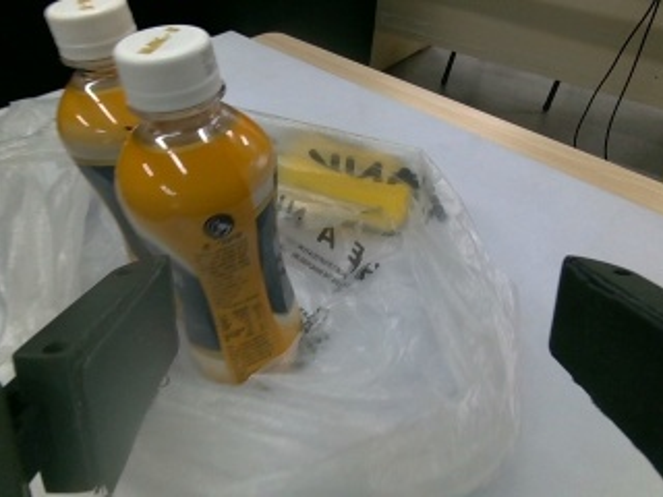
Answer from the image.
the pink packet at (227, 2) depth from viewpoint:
no pink packet in this image
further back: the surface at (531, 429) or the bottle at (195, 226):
the surface at (531, 429)
